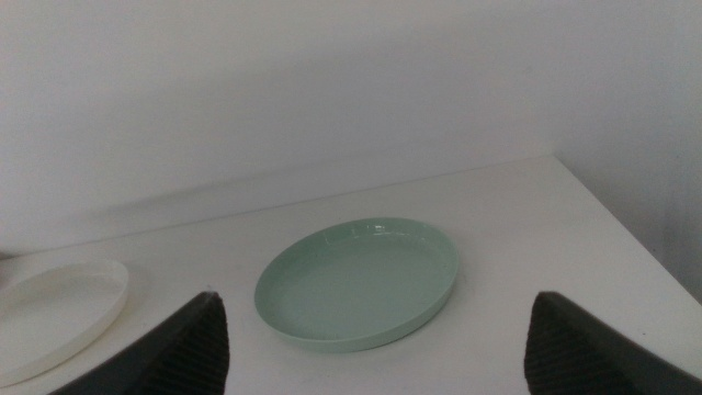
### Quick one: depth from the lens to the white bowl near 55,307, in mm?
537 mm or so.

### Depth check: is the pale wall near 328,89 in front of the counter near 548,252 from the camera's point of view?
nope

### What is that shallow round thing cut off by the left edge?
A white plate or shallow bowl.

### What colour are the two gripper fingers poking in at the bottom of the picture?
The gripper fingers are black.

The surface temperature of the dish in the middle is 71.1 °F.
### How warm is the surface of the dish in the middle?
71.1 °F

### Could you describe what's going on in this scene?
A robot gripper's two fingers reach in over a pale, mostly bare surface. Two shallow round dishes rest on it, one near the middle and one partly out of view. Plain walls rise behind and to the right.

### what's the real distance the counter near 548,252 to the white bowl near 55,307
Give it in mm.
507 mm or so.

